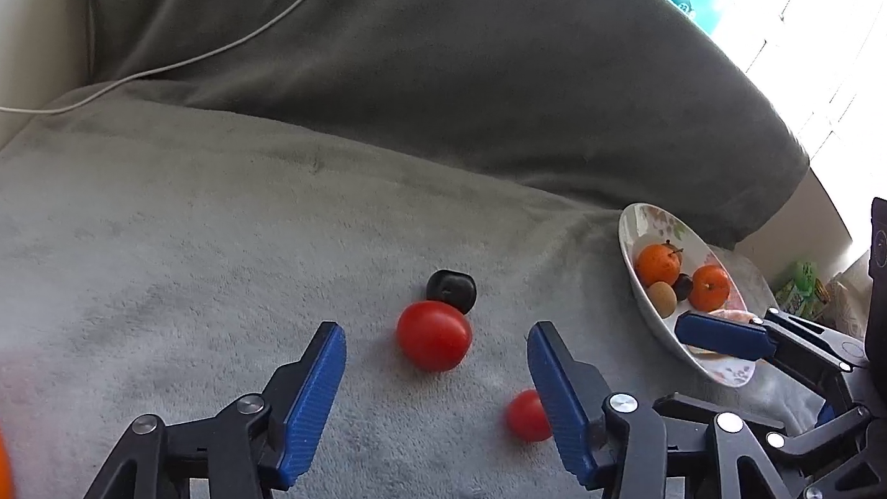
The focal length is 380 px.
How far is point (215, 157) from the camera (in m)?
0.194
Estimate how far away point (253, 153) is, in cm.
20.7
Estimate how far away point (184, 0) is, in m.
0.185
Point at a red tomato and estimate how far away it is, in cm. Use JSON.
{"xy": [432, 332], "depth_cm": 15.3}
